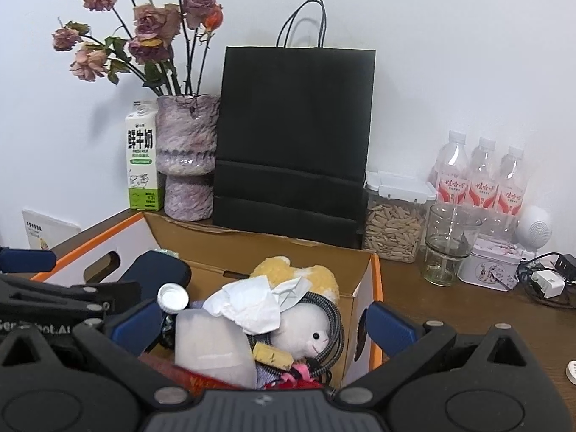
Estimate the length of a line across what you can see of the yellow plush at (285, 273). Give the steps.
Real size ≈ 9.5 cm
Endpoints: (257, 266), (338, 287)
Size in the image = √((338 - 257)² + (287 - 266)²) = 84 px
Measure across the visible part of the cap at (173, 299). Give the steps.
Real size ≈ 3.1 cm
Endpoints: (160, 286), (182, 309)
Size in the image = √((182 - 160)² + (309 - 286)²) = 32 px
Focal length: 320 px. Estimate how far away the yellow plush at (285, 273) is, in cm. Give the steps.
Distance from the camera = focal length · real size / size in the image = 320 · 9.5 / 84 = 36.2 cm
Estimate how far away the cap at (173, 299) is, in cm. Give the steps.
Distance from the camera = focal length · real size / size in the image = 320 · 3.1 / 32 = 31.0 cm
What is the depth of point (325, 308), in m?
0.289
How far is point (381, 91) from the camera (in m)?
0.500
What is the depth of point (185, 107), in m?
0.508
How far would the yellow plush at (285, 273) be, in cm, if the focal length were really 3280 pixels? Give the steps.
Distance from the camera = focal length · real size / size in the image = 3280 · 9.5 / 84 = 371.0 cm
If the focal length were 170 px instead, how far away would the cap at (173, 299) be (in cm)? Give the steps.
Distance from the camera = focal length · real size / size in the image = 170 · 3.1 / 32 = 16.5 cm
